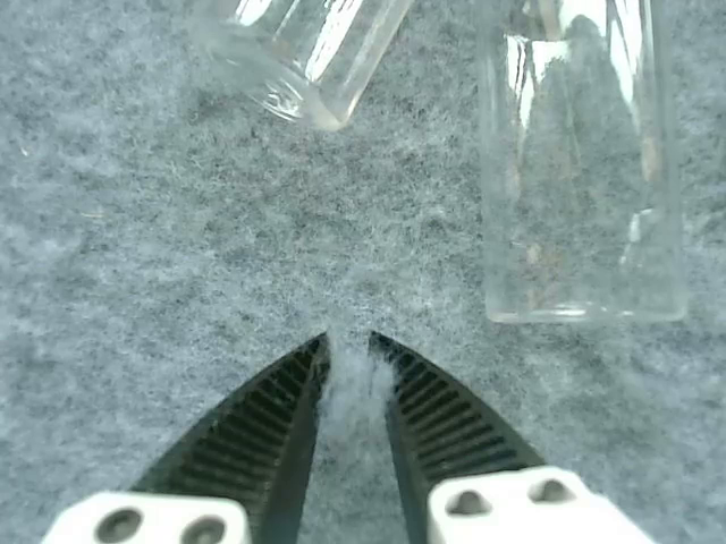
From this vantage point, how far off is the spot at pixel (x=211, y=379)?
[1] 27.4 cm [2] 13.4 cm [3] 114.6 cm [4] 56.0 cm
[2]
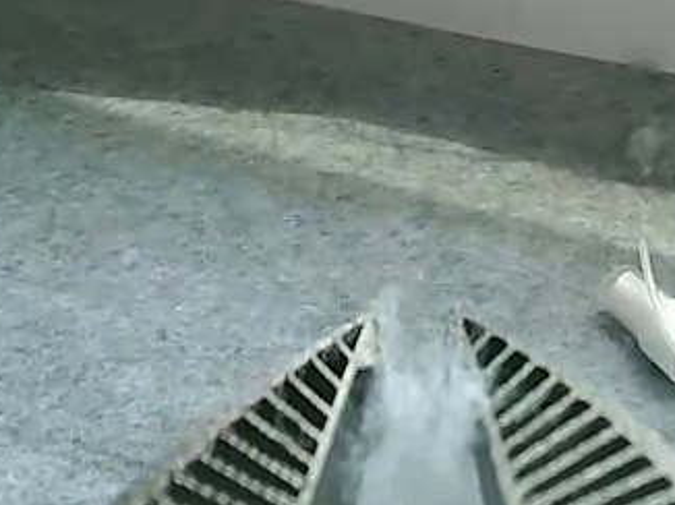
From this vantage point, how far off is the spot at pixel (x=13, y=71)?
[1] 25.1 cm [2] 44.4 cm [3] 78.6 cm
[2]
